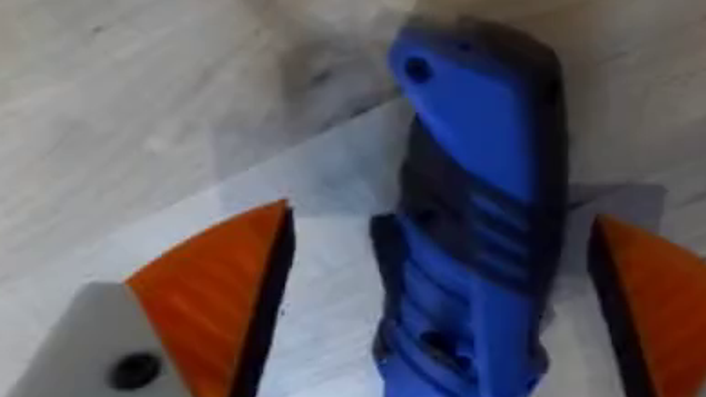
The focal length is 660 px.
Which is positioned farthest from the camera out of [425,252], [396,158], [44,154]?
[44,154]

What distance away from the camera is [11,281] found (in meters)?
0.263

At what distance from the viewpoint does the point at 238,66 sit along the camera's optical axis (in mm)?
206

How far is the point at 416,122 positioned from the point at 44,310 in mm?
166

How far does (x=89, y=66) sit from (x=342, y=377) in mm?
143

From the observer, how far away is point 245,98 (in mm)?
210

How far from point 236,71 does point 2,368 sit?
0.173 meters

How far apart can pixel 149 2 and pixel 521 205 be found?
122mm

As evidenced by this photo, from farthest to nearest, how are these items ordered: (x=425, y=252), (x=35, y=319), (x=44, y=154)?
(x=35, y=319), (x=44, y=154), (x=425, y=252)

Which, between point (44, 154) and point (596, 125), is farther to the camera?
point (44, 154)

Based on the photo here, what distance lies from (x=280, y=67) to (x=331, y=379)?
127 millimetres

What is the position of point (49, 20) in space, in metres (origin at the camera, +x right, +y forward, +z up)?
(-0.089, 0.209, 0.053)

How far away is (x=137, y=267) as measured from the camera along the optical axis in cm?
25.1

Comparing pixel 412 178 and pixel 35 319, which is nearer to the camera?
pixel 412 178

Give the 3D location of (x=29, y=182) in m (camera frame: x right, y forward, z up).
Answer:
(-0.108, 0.239, 0.005)

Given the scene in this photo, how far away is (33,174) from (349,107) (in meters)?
0.112

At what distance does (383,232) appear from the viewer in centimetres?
20.2

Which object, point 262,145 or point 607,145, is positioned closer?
point 607,145

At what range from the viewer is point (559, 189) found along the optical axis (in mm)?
174

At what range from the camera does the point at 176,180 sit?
22.9 cm

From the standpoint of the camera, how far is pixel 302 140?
21.3cm

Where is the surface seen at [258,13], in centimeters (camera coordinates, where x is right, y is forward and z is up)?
(-2.7, 19.7, 5.3)

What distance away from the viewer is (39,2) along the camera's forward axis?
20.7 centimetres
